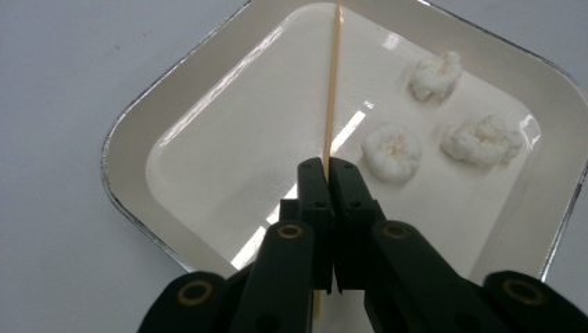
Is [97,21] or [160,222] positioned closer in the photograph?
[160,222]

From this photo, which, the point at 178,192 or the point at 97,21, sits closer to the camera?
the point at 178,192

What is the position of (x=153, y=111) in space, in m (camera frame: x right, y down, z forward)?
(-0.057, -0.022, 0.121)

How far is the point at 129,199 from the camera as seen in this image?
0.106 meters

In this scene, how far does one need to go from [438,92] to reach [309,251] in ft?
0.338

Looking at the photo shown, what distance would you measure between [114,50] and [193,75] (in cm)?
5.4

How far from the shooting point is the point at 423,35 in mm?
146

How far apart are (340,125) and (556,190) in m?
0.085

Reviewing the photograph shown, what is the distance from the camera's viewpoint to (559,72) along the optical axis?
124 millimetres

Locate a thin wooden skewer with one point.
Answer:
(330, 90)

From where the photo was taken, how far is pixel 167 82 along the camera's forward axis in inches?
4.77

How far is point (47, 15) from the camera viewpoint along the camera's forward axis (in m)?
0.158

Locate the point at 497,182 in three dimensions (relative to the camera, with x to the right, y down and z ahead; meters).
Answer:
(0.084, 0.006, 0.123)

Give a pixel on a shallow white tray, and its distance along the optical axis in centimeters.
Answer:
[131, 139], 11.6 centimeters

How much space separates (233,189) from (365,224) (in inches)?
2.48

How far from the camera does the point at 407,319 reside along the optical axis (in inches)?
2.13

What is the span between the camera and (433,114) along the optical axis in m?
0.135

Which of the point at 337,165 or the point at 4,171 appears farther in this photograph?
the point at 4,171

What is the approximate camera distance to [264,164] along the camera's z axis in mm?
126
